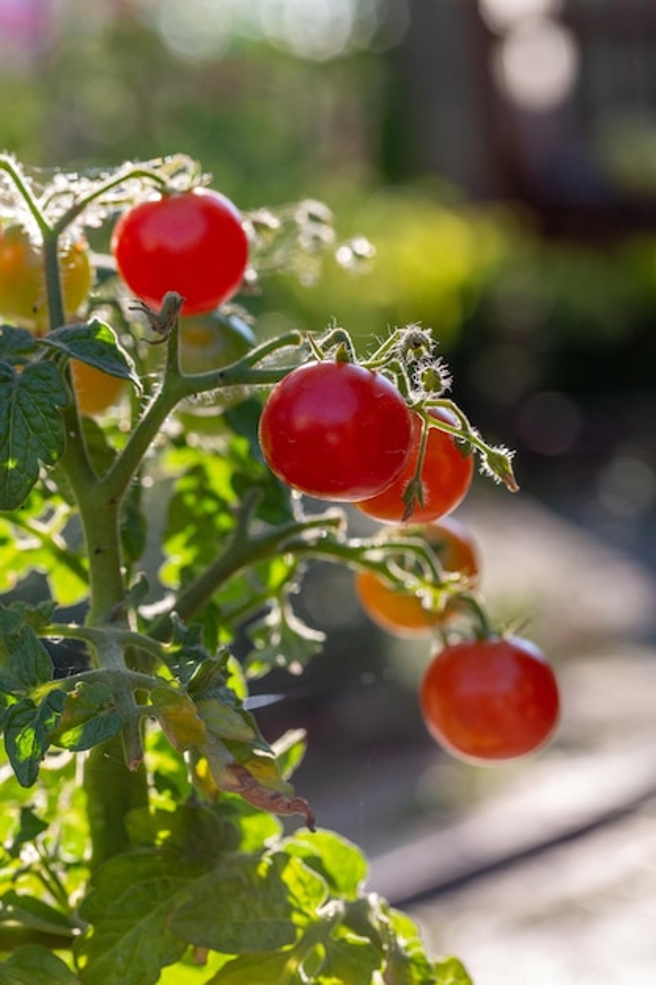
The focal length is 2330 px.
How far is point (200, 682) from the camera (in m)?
0.45
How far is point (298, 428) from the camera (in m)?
0.46
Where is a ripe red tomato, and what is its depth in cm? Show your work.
Location: (335, 430)
Endpoints: (260, 420), (409, 441)
Apparent size = sqrt((409 - 260)^2 + (441 - 420)^2) = 150 px
Actual size ≈ 3.0 cm
Distance from the camera = focal length * actual size / apparent size = 2330 * 3.0 / 150 = 46.6 cm
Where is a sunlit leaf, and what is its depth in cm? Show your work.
Location: (95, 348)
Endpoints: (55, 329), (140, 384)
Apparent size = sqrt((140 - 55)^2 + (384 - 329)^2) = 101 px
Actual size ≈ 2.0 cm
Distance from the camera = focal length * actual size / apparent size = 2330 * 2.0 / 101 = 46.1 cm
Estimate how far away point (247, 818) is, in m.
0.54
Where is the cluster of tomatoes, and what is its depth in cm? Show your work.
Location: (376, 479)
Endpoints: (310, 362), (524, 752)
Apparent size = sqrt((524 - 310)^2 + (752 - 362)^2) = 445 px
Actual size ≈ 9.5 cm
Distance from the camera = focal length * actual size / apparent size = 2330 * 9.5 / 445 = 49.7 cm
